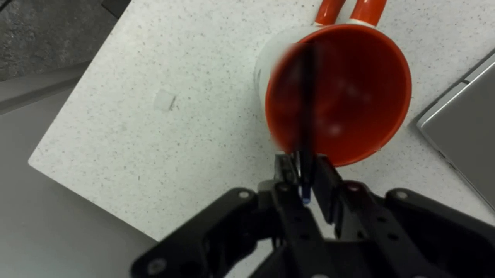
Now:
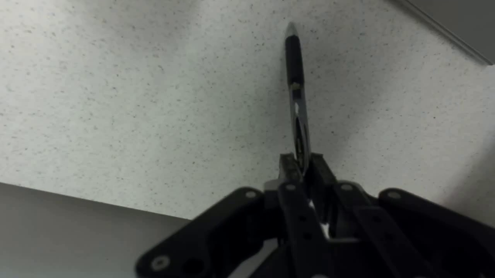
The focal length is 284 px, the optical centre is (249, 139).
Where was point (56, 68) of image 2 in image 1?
[214, 165]
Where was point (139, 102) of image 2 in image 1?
hidden
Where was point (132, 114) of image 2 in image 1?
hidden
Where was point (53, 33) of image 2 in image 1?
[224, 145]
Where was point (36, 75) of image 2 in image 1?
[199, 166]
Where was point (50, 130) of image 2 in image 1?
[186, 202]
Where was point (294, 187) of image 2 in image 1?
on the gripper
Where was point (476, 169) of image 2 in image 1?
out of view
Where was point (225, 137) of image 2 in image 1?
hidden
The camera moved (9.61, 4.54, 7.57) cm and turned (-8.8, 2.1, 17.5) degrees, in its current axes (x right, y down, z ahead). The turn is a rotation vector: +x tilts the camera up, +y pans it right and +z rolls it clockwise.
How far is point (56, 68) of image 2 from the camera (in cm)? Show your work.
Same point in image 1: (214, 165)
Lens distortion: small
Without the rotation = (214, 165) rotated by (8.8, -2.1, -17.5) degrees = (207, 133)
Disparity in x = 207 - 56 = 151 px
Pixels from centre = 207 - 249 = -42 px
Depth = (focal length × move right - pixels from centre × move ahead) / disparity = (284 × 9.61 - (-42) × 7.57) / 151 = (2729.24 - (-317.94)) / 151 = 3047.18 / 151 = 20.2 cm
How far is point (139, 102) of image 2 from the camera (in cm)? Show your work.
Same point in image 1: hidden, so can't triangulate
Depth by eye ≈ 22.6 cm
